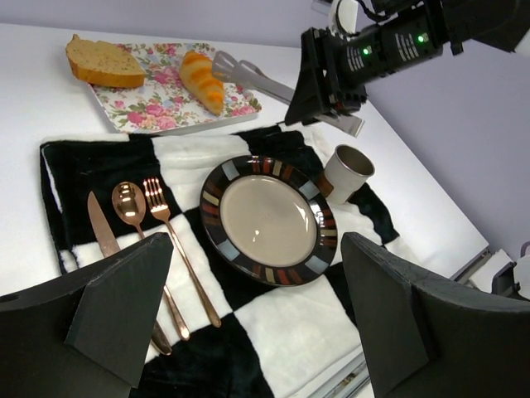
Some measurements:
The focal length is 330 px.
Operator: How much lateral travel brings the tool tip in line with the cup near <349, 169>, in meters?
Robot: Right by 0.138 meters.
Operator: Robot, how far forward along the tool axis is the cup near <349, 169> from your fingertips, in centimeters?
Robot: ~28.8 centimeters.
